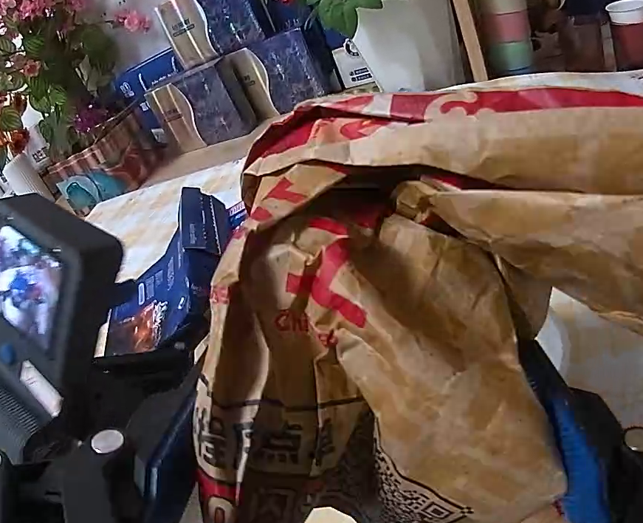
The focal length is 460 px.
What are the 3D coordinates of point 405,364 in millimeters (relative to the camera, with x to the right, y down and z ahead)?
(15, 18, 79)

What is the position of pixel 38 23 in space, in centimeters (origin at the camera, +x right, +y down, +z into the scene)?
(-72.3, -56.3, 85.1)

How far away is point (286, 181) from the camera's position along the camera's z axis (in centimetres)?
9.9

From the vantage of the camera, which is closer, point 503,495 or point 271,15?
point 503,495

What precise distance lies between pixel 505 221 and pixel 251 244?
49mm

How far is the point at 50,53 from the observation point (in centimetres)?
92.3

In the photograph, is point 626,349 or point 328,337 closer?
point 328,337

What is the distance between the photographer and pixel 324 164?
98mm

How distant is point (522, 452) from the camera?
75mm

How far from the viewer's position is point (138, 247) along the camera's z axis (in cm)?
59.2

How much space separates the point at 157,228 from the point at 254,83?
1.365ft

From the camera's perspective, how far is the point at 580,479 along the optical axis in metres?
0.069

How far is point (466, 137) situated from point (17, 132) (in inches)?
56.10

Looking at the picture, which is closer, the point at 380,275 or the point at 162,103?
the point at 380,275

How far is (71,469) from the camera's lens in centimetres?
6.8

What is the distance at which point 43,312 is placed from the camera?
0.174 metres

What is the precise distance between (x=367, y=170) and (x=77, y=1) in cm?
116.2

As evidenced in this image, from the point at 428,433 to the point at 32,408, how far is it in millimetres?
181

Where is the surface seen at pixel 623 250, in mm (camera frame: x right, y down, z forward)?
(51, -1, 65)

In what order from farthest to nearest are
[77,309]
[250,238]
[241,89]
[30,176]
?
[30,176]
[241,89]
[77,309]
[250,238]

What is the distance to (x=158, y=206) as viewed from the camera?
0.684 meters

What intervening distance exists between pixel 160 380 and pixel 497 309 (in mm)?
209

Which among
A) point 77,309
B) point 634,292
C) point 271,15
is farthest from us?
point 271,15
